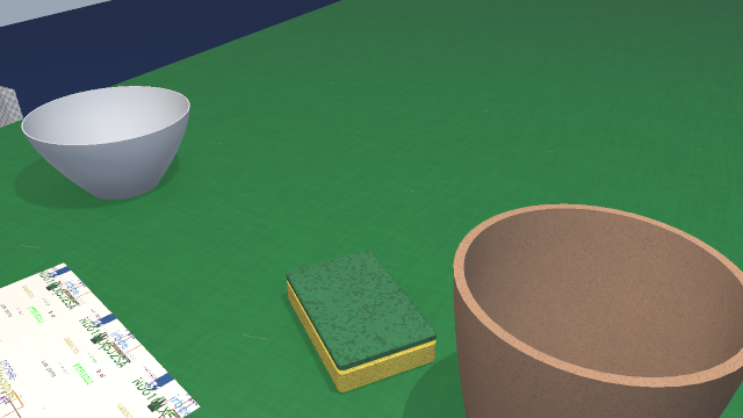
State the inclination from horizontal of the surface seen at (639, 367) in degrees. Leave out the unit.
80
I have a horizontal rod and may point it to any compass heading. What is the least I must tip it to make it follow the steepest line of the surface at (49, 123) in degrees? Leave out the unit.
69
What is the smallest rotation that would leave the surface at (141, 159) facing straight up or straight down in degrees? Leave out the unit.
65
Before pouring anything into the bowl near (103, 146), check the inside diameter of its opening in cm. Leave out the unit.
15
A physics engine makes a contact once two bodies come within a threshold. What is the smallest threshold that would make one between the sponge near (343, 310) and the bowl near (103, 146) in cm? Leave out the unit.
19
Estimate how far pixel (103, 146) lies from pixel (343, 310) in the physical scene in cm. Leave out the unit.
26
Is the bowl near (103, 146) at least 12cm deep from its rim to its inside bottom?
No.
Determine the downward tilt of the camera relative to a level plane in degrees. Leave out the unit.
30
